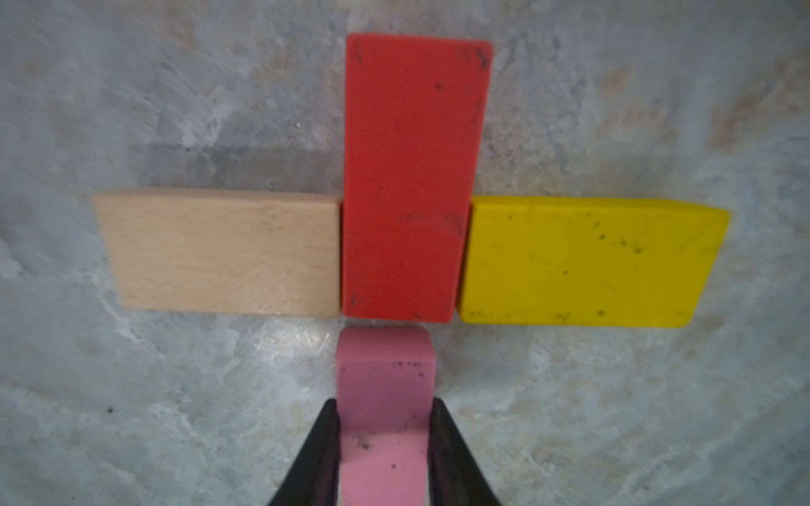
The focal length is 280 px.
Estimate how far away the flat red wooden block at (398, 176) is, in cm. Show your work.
Actual size ≈ 3.0 cm
Opposite edges: (344, 173), (473, 182)
Size in pixels = √((473 - 344)² + (182 - 173)²) = 129 px
Depth = focal length · actual size / size in pixels = 280 · 3.0 / 129 = 6.5 cm
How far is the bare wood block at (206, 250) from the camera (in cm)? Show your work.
Actual size ≈ 5.9 cm
Opposite edges: (105, 246), (339, 256)
Size in pixels = √((339 - 105)² + (256 - 246)²) = 234 px
Depth = focal length · actual size / size in pixels = 280 · 5.9 / 234 = 7.1 cm
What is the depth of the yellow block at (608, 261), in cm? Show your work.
Actual size ≈ 6.4 cm
Opposite edges: (464, 259), (713, 264)
Size in pixels = √((713 - 464)² + (264 - 259)²) = 249 px
Depth = focal length · actual size / size in pixels = 280 · 6.4 / 249 = 7.2 cm
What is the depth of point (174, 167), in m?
0.079
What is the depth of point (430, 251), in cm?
7.2
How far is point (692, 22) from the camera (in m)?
0.069
